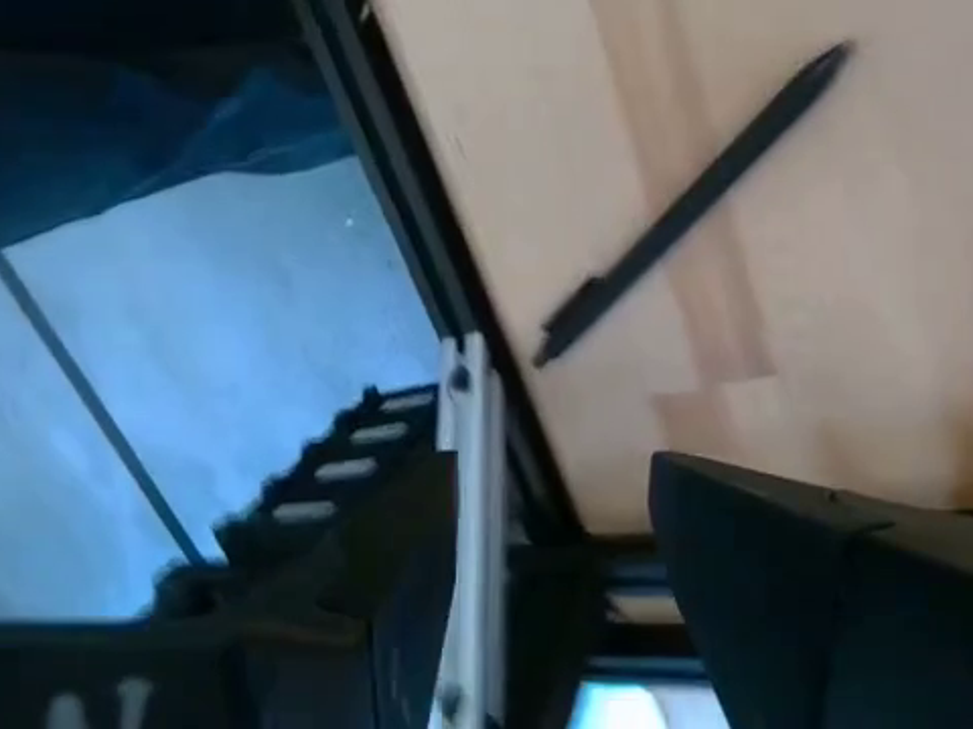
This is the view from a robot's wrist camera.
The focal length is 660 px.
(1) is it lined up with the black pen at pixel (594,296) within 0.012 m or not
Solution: nope
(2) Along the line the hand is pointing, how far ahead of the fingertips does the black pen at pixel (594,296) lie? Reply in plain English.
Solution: About 0.147 m along the axis.
